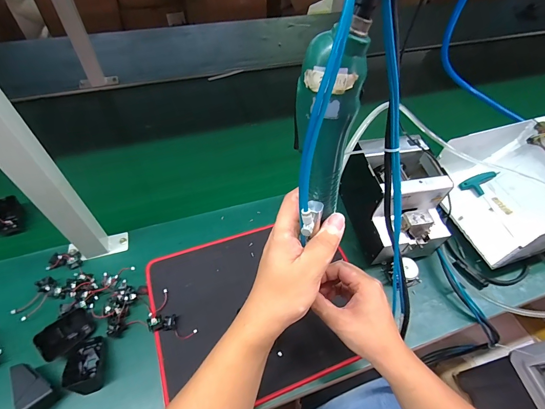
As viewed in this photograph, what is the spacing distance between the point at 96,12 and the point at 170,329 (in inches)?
61.86

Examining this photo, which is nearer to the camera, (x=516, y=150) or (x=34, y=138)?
(x=34, y=138)

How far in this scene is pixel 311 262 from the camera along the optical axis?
27.8 centimetres

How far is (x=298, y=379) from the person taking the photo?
0.44 meters

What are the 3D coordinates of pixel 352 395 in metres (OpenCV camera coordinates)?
(0.144, 0.345, 0.539)

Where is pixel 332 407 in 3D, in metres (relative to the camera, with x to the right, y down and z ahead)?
(0.109, 0.368, 0.542)

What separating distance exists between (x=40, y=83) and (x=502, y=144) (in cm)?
111.2

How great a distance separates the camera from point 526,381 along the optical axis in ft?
2.45

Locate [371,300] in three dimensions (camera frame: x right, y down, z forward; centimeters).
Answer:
(12.0, 11.6, 36.0)

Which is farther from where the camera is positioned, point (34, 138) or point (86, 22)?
point (86, 22)

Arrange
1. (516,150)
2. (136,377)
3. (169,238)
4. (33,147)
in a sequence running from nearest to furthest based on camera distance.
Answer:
(33,147)
(136,377)
(169,238)
(516,150)

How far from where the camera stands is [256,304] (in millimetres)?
278

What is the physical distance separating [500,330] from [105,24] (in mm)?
2233

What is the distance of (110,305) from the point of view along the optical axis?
46.8cm

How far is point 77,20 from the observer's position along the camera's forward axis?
0.69m

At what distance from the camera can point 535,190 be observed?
574 mm

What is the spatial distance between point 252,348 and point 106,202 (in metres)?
0.51

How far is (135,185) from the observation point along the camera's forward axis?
2.246 feet

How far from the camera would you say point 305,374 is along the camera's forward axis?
1.455 feet

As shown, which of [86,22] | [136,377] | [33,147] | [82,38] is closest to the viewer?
[33,147]

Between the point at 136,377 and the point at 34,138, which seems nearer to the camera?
the point at 34,138

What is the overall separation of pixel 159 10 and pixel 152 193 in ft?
4.06

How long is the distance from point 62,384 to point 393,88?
1.734 ft
